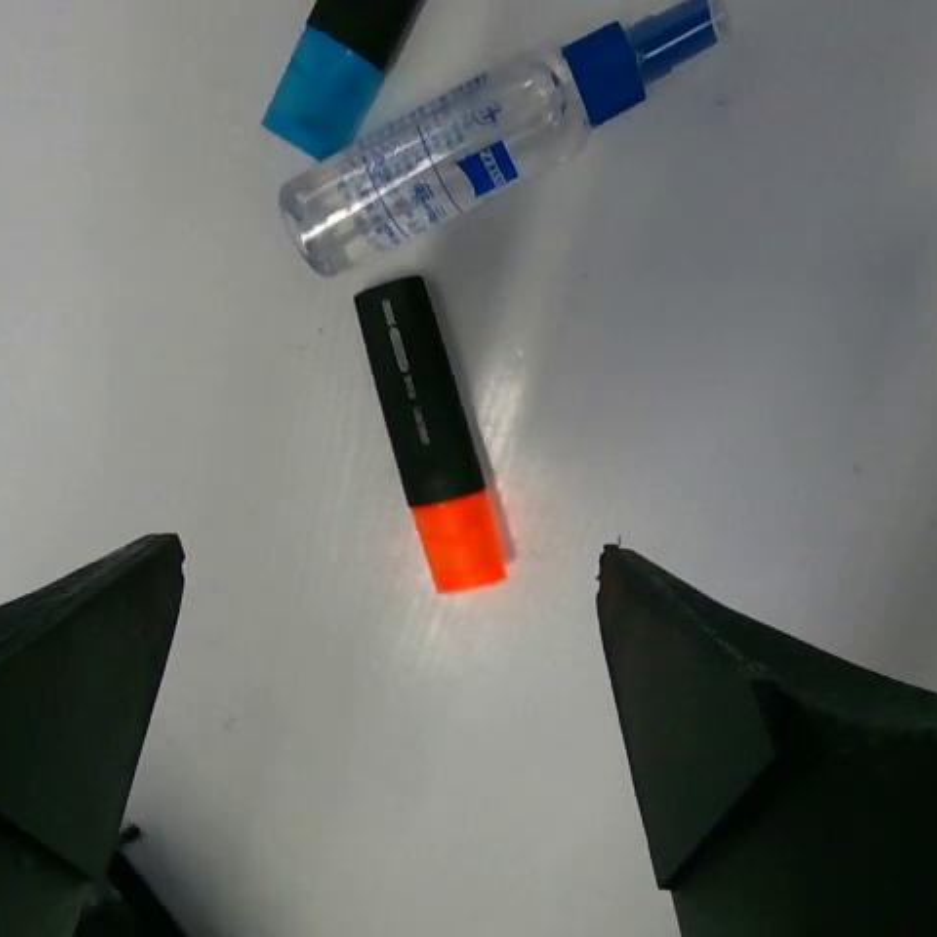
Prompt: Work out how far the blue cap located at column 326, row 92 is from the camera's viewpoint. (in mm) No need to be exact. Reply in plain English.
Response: The blue cap located at column 326, row 92 lies at roughly 226 mm from the camera.

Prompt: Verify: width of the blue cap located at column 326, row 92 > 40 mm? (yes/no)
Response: No

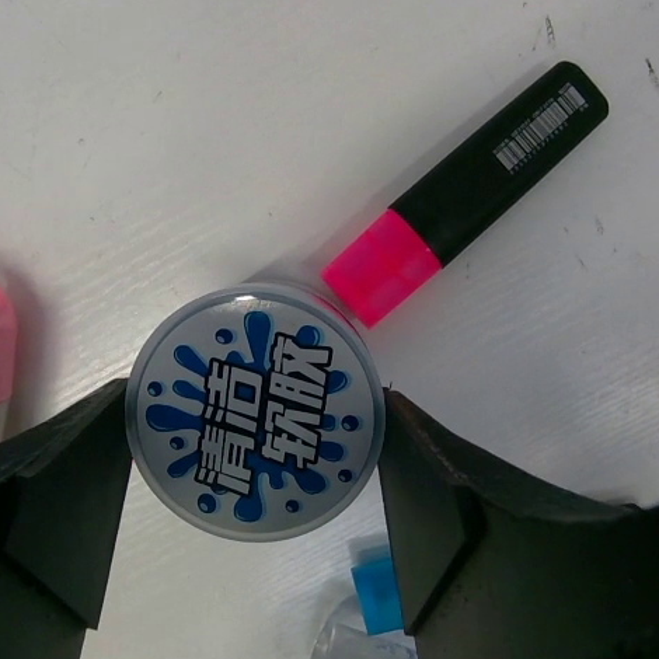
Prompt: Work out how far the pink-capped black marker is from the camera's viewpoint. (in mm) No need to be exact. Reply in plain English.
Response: The pink-capped black marker lies at roughly 175 mm from the camera.

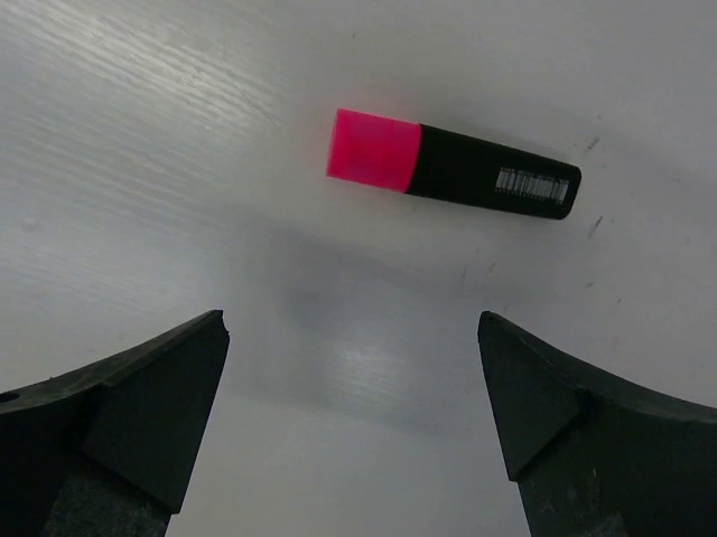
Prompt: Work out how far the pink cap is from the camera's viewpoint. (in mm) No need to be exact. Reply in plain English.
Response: The pink cap lies at roughly 165 mm from the camera.

